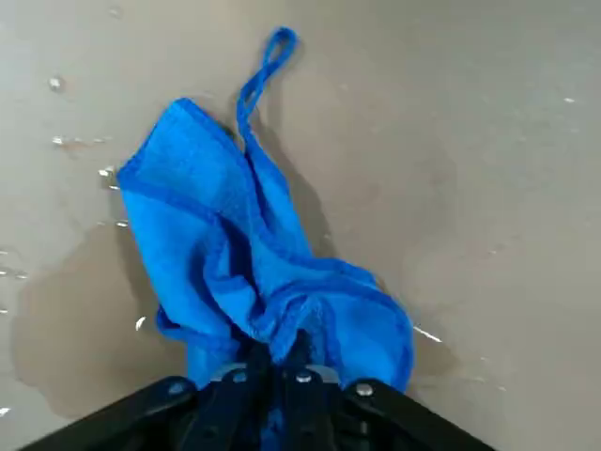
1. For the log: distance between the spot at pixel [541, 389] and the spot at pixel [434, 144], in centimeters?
roughly 12.8 cm
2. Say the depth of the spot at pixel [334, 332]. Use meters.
Estimated at 0.138 m.
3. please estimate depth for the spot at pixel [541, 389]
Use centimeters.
It's roughly 17.3 cm from the lens.
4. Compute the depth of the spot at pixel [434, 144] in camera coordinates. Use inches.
It's roughly 6.3 in from the lens.
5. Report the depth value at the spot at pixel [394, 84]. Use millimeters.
The depth is 158 mm.
